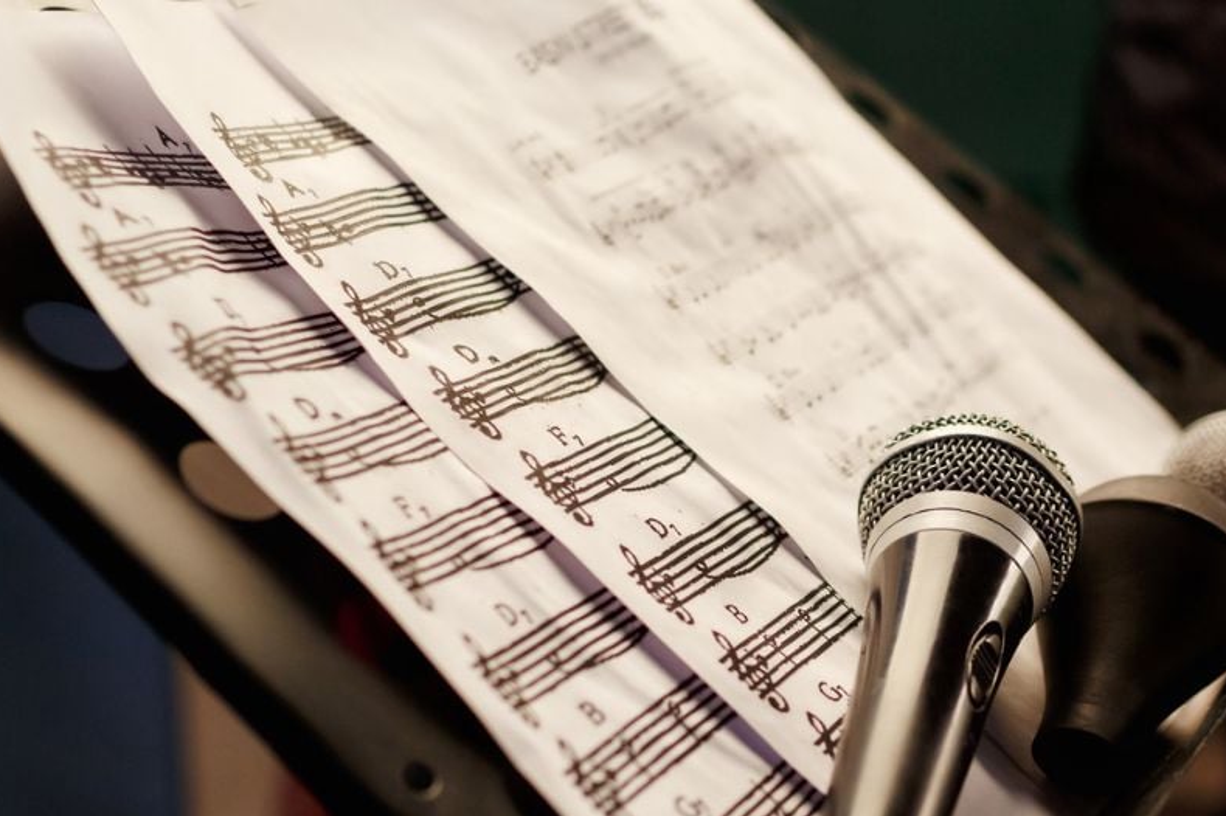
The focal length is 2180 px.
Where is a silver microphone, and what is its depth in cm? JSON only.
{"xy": [905, 728], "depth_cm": 51.5}
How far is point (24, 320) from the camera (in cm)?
54.9
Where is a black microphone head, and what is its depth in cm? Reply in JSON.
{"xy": [978, 477], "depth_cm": 57.0}
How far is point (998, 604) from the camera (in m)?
0.548
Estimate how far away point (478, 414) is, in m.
0.578
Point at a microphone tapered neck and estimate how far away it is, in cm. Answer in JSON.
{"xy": [914, 709], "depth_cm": 51.9}
